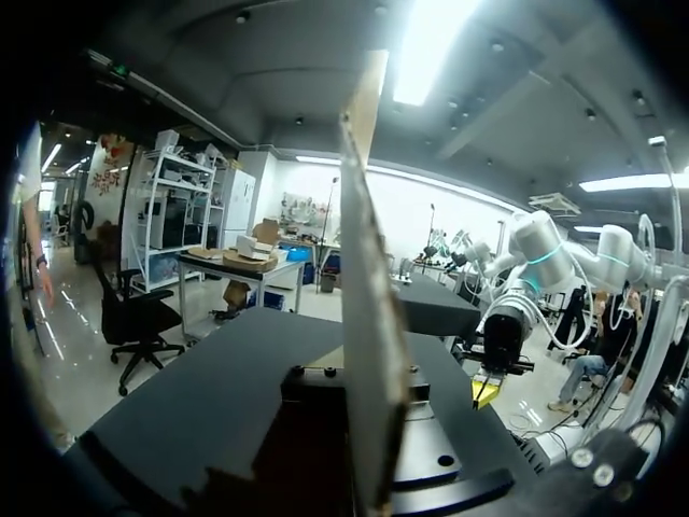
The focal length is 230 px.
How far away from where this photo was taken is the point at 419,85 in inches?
59.23

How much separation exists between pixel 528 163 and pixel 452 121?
1.89 metres

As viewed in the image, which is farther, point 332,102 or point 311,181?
point 311,181

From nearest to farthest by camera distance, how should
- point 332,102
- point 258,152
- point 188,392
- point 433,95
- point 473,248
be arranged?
point 188,392 < point 473,248 < point 433,95 < point 332,102 < point 258,152

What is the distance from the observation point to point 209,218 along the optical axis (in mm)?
3065

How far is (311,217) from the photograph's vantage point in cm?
473.0

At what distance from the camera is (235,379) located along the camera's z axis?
1.202 ft

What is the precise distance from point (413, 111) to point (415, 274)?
8.786ft

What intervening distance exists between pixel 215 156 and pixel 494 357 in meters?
3.80

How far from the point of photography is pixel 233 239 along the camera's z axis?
3.62 m

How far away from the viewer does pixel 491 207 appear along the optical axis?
4711 millimetres

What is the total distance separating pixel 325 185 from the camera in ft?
15.37

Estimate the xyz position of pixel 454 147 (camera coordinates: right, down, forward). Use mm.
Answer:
(1729, -2061, 3256)

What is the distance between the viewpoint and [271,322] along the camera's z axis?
0.67m

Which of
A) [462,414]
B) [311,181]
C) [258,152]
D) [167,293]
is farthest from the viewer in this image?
[311,181]

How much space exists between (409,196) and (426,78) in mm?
3387

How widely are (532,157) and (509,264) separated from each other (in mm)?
3464

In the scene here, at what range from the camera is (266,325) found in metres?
0.64

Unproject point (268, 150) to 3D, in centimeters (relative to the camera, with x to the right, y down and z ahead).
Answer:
(-176.0, -237.8, 397.5)

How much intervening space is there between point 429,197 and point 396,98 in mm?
3158

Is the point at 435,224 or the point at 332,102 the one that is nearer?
the point at 332,102

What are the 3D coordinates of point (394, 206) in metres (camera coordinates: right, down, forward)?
(0.860, -1.294, 4.724)

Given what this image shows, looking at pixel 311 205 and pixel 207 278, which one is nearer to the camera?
pixel 207 278
